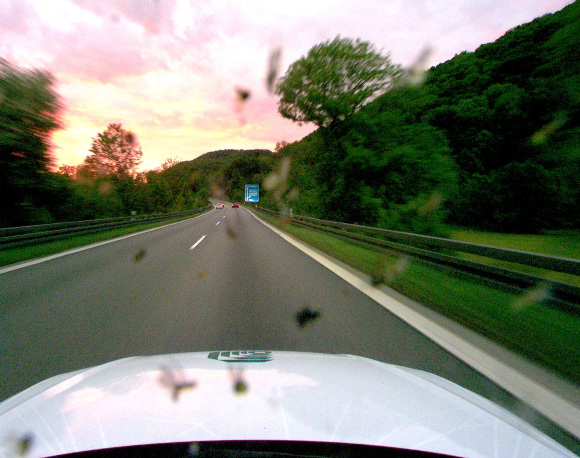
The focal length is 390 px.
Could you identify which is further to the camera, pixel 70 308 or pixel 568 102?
pixel 568 102

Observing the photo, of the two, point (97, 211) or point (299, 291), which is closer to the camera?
point (299, 291)

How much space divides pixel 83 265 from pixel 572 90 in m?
14.6

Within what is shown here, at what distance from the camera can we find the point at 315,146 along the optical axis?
4008cm

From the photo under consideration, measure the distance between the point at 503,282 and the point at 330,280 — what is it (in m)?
3.19

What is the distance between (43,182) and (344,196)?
71.8 feet

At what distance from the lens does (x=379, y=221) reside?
26.5m

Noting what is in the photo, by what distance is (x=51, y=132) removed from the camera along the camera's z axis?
17471 millimetres

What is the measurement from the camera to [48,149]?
17374mm

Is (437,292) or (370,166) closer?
(437,292)

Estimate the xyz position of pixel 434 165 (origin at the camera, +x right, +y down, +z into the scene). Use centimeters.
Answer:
(1110, -503, 3247)

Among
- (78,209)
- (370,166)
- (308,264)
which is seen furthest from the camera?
(370,166)

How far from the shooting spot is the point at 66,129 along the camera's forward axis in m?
18.0

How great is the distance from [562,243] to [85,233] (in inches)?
703

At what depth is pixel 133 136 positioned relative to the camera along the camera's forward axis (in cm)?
4481

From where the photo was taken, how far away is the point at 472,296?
18.3 ft

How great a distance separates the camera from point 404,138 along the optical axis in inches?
1438

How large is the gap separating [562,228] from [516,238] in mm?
74833

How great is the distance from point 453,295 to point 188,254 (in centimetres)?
810

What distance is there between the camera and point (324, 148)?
37.3 metres

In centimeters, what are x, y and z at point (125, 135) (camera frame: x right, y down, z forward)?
(-1985, -1102, 4421)

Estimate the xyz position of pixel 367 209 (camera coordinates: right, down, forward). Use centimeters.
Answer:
(493, -132, 2659)

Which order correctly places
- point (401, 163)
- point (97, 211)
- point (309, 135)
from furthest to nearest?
point (309, 135) > point (401, 163) > point (97, 211)
